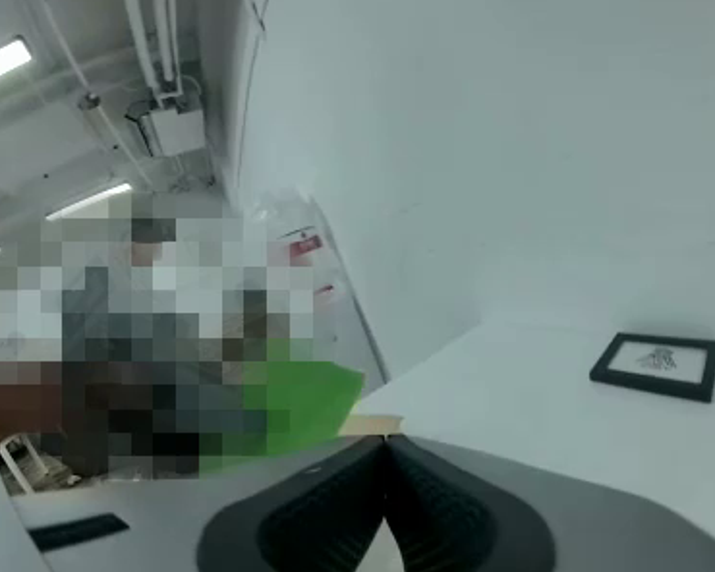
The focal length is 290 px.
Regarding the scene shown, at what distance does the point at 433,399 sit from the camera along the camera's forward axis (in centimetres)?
43.7

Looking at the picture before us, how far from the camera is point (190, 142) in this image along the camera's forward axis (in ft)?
10.182

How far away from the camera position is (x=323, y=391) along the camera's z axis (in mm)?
170

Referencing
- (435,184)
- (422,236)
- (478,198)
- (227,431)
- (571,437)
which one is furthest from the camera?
(422,236)

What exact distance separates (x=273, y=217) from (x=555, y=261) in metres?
1.098

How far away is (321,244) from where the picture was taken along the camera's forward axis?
4.230 ft

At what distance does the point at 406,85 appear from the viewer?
0.560 metres

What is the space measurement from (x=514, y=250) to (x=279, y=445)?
489 millimetres

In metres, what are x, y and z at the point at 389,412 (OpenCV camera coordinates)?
(0.049, 0.204, 0.446)

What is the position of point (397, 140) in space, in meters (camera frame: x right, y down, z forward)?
(0.091, -0.356, 0.662)

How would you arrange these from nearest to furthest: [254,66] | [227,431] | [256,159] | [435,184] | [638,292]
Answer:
[227,431] → [638,292] → [435,184] → [254,66] → [256,159]

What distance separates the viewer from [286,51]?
100.6cm

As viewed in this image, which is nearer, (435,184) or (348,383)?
(348,383)

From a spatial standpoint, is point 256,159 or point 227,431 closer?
point 227,431

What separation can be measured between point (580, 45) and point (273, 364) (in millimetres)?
502

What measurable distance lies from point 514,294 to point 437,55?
490mm

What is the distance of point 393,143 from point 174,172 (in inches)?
193.80

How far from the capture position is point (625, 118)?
24.6cm

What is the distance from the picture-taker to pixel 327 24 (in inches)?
27.85

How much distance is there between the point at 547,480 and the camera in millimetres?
63

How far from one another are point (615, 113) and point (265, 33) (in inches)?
59.93

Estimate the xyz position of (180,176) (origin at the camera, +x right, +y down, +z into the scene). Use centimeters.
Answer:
(-300.5, -181.7, 445.0)

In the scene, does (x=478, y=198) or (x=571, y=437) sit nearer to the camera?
(x=571, y=437)
